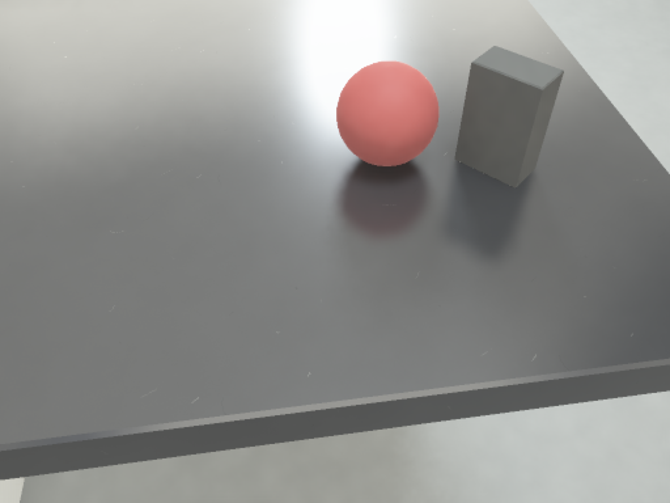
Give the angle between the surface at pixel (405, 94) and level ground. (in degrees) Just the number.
38
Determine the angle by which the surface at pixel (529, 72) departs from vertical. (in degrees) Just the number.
90
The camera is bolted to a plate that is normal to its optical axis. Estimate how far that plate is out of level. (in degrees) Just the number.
44
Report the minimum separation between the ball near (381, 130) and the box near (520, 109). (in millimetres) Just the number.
14
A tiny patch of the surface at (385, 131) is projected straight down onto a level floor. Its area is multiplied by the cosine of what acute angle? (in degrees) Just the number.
75
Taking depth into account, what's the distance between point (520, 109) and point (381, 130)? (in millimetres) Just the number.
76
